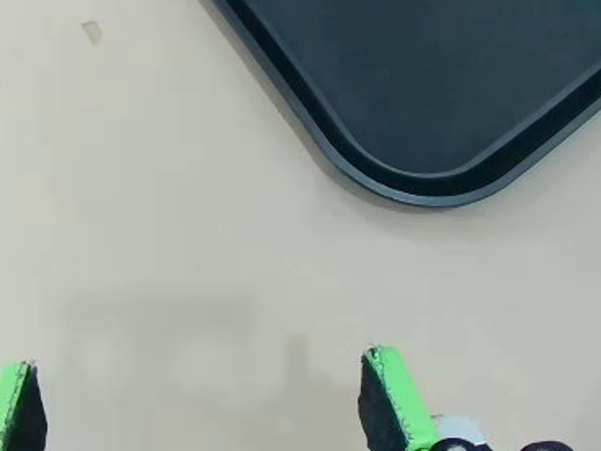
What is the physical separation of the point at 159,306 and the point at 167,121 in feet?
0.262

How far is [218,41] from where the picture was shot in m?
0.254

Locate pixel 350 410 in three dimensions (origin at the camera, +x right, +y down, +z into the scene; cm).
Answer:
(2.2, 7.9, 24.5)

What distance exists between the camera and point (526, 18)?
258mm

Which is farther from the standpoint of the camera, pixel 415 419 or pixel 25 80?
pixel 25 80

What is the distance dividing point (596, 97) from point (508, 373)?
0.132 meters

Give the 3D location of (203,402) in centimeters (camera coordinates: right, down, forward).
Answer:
(-4.0, 7.6, 24.2)

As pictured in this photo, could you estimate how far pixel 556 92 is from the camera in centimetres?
25.6

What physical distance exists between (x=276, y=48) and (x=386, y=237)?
95 mm

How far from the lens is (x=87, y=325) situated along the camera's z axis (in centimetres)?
24.2

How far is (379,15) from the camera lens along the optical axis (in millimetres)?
255

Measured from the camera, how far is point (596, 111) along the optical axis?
250 millimetres

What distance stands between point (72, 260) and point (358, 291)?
0.406 ft

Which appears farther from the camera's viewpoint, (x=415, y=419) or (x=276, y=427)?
(x=276, y=427)

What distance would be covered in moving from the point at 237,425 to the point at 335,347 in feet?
0.175

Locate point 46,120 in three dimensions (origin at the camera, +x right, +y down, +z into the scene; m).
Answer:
(-0.114, -0.048, 0.248)

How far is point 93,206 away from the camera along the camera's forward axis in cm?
24.6

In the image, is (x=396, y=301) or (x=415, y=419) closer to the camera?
(x=415, y=419)

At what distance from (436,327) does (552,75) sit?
0.420ft

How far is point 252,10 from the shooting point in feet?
0.832

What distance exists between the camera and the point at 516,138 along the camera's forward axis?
0.254 metres
